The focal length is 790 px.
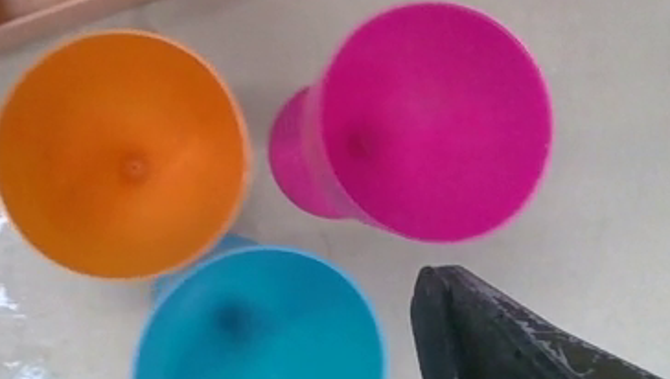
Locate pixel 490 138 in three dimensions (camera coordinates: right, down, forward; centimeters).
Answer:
(5.9, -2.0, 31.2)

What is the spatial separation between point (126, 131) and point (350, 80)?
0.10 metres

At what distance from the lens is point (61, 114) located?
28.9 centimetres

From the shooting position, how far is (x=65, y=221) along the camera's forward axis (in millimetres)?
288

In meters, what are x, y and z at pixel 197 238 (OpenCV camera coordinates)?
(-0.048, 0.017, 0.269)

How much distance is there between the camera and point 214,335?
36.0 centimetres

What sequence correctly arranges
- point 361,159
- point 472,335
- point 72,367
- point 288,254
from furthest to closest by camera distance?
point 72,367
point 361,159
point 288,254
point 472,335

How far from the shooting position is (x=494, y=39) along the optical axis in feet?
0.93

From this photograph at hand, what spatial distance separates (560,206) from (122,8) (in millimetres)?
266

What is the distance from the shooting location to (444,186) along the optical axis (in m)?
0.33

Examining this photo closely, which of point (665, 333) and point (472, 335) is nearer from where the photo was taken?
point (472, 335)

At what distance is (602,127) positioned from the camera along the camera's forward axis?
1.538 ft

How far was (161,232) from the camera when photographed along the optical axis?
0.31 meters

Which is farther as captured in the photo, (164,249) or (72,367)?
(72,367)

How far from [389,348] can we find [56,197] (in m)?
0.21

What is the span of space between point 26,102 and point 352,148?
0.544ft

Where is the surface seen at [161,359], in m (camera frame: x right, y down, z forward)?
(-0.065, 0.063, 0.292)

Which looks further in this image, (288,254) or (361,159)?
(361,159)

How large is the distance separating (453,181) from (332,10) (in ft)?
0.51

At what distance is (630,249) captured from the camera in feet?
1.54

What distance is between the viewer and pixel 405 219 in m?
0.30

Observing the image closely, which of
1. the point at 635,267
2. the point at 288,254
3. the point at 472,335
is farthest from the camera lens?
the point at 635,267
